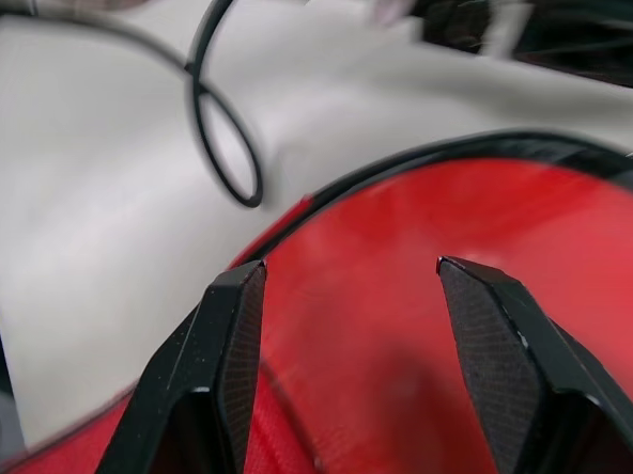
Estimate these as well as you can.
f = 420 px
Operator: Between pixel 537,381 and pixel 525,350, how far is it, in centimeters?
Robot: Approximately 0.5 cm
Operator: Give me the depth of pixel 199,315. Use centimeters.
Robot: Approximately 7.3 cm
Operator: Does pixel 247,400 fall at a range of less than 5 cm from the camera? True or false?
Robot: False
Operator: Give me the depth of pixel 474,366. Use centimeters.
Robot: Approximately 8.3 cm
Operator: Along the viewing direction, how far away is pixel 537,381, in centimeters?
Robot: Approximately 6.2 cm
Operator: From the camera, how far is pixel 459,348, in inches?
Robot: Approximately 3.7 in
